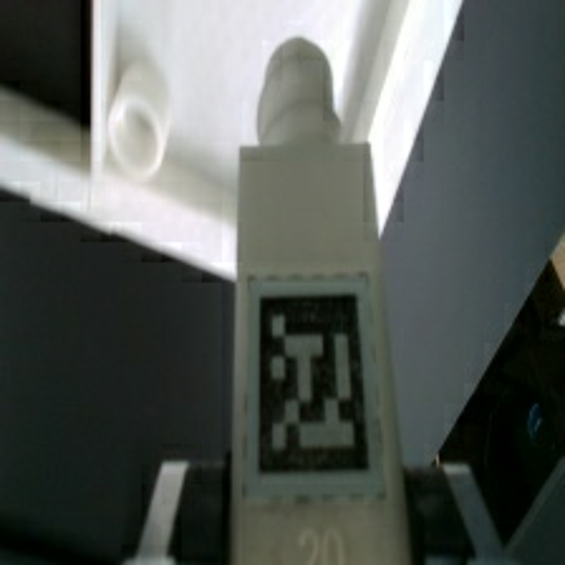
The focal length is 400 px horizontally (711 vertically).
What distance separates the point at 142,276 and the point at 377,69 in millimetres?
199

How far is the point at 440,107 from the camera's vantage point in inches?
10.44

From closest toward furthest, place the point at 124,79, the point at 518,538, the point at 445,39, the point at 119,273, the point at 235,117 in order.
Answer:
the point at 445,39
the point at 124,79
the point at 235,117
the point at 119,273
the point at 518,538

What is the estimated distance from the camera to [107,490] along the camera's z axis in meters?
0.432

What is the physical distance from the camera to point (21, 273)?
317 millimetres

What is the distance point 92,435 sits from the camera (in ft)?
1.299

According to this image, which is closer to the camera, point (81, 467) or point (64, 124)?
point (64, 124)

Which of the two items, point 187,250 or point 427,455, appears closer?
point 187,250

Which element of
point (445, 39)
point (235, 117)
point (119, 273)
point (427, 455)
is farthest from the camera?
point (427, 455)

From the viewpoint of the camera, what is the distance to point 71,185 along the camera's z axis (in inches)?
9.78

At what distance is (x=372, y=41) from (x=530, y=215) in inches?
5.97

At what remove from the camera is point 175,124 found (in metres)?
0.266

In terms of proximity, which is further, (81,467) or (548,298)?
(548,298)

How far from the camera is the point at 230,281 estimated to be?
321 mm

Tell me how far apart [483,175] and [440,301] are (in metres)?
0.070

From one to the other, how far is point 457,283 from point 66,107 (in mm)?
297

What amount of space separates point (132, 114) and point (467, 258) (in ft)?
0.824

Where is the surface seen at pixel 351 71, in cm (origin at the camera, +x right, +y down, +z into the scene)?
(4.1, -7.3, 25.2)

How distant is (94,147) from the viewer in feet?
0.793

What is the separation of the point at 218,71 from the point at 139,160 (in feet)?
0.189

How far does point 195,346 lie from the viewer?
350mm

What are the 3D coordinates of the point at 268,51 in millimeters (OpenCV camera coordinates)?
(-11, -79, 248)

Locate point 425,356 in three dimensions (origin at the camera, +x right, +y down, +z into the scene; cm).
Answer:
(12.4, 4.0, 35.7)
